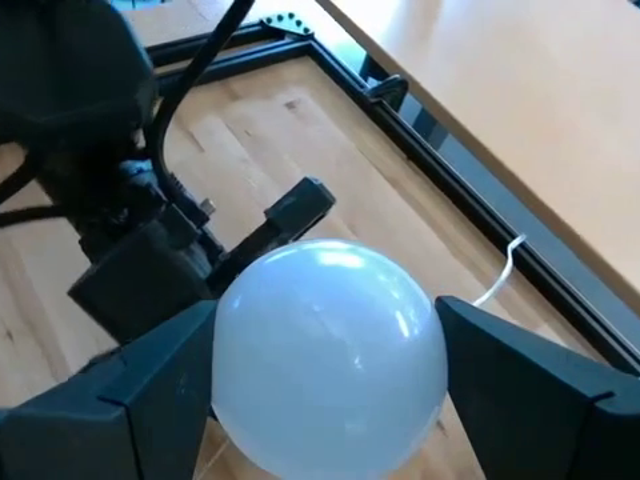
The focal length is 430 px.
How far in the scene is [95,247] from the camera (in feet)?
0.68

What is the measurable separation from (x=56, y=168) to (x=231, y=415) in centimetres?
14.7

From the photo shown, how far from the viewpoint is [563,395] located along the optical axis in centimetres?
6.5

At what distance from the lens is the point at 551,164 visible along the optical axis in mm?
652

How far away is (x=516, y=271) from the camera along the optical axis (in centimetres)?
50.7

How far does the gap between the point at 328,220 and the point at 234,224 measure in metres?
0.11

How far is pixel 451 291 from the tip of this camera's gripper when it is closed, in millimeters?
389

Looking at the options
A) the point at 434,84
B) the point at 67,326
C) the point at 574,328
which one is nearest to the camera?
the point at 67,326

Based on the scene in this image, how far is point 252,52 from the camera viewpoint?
59.7 centimetres

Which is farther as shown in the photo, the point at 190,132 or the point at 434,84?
the point at 434,84

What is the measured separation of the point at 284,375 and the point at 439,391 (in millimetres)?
35

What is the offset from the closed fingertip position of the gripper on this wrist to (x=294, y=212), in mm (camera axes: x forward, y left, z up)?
(105, 16, 32)

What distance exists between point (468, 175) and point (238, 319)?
0.53m

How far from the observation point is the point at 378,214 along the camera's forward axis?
0.51m

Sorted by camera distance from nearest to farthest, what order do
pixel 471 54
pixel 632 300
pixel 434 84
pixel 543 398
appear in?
pixel 543 398 → pixel 632 300 → pixel 434 84 → pixel 471 54

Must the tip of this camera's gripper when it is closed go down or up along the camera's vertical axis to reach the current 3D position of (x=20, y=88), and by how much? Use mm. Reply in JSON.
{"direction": "up", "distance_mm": 72}

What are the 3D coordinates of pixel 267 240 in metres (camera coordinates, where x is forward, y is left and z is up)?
(0.219, 0.027, 0.000)

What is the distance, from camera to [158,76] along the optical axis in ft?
1.76

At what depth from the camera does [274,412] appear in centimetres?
9.6

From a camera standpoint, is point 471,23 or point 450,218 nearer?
point 450,218

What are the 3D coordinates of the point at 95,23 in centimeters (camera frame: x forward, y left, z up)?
(16.0, 8.7, 8.4)

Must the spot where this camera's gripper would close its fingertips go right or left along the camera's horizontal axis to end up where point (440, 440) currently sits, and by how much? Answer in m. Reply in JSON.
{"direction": "right", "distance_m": 0.102}

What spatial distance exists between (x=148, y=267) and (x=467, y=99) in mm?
651

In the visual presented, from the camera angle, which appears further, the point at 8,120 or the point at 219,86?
the point at 219,86

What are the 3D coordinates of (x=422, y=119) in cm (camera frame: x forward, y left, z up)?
(65.9, -15.1, 18.0)

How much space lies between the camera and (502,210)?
1.774 ft

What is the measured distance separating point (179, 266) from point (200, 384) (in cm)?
8.9
